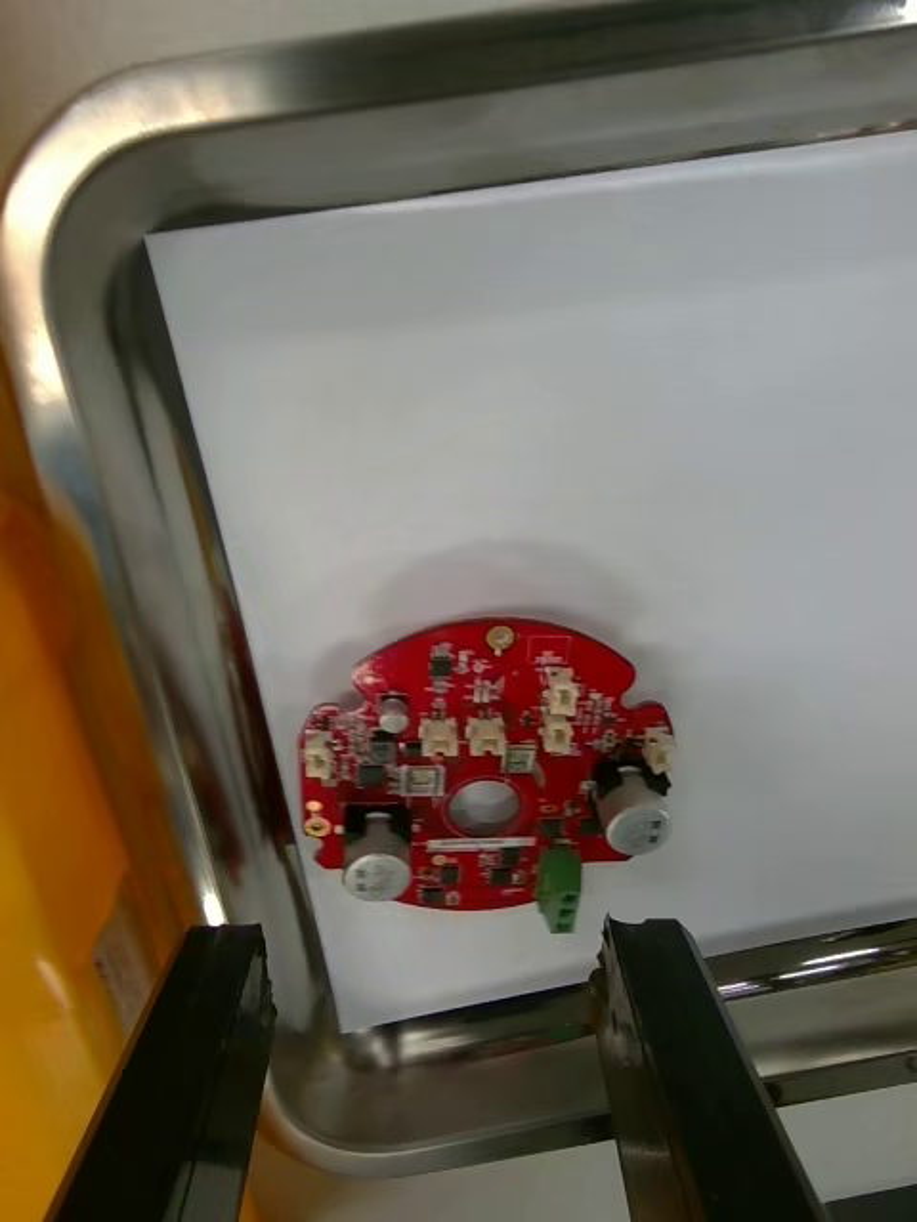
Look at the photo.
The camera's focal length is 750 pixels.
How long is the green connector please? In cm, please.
2.2 cm

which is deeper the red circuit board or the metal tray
the red circuit board

